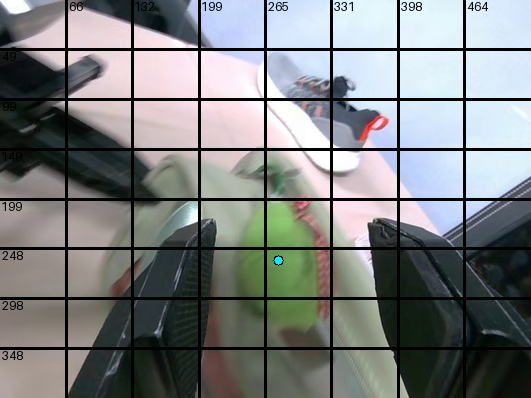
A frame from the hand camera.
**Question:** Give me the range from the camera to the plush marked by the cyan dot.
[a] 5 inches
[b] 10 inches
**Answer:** [a]

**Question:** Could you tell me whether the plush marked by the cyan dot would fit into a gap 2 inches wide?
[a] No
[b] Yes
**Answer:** [b]

